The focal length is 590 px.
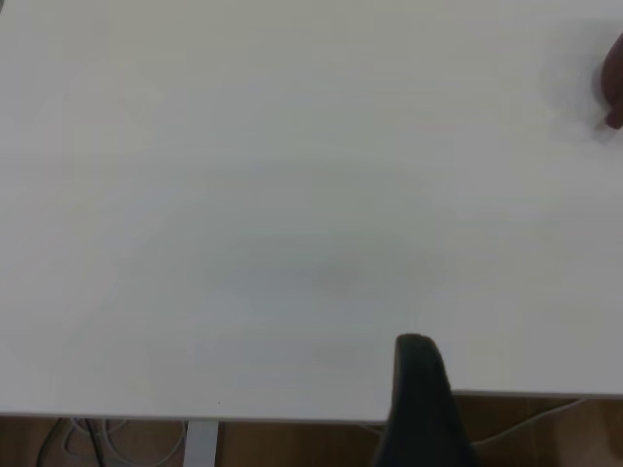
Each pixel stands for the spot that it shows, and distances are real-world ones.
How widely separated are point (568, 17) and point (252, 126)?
0.342 metres

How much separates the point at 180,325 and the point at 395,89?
29.6cm

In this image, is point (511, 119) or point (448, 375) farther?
point (511, 119)

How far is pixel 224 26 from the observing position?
1.953 feet

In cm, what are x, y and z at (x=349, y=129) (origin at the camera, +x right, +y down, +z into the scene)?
(2.9, -10.2, 54.8)

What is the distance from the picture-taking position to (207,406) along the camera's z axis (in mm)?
444

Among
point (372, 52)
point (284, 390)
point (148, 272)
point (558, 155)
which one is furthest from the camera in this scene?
point (372, 52)

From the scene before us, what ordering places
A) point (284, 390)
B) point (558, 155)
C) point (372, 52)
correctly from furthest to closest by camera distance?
point (372, 52)
point (558, 155)
point (284, 390)

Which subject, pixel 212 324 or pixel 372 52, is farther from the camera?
pixel 372 52

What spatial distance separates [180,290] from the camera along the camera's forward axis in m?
0.481

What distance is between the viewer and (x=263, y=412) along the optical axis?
44.3cm

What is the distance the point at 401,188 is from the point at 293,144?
0.106m

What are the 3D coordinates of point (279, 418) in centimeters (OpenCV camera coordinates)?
(-2.8, 13.2, 44.2)

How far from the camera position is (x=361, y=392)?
1.472ft

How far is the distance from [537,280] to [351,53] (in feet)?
0.909

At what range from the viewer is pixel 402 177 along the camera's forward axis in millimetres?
528

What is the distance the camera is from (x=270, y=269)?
0.489 m

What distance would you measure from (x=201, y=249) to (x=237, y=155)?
96 millimetres

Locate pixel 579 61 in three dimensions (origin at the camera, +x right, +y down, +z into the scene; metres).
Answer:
(0.254, -0.174, 0.586)

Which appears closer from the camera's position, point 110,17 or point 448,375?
point 448,375

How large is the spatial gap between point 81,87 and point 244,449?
2.553 ft

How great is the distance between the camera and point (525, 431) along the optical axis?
3.901ft

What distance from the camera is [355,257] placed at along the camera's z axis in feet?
1.627
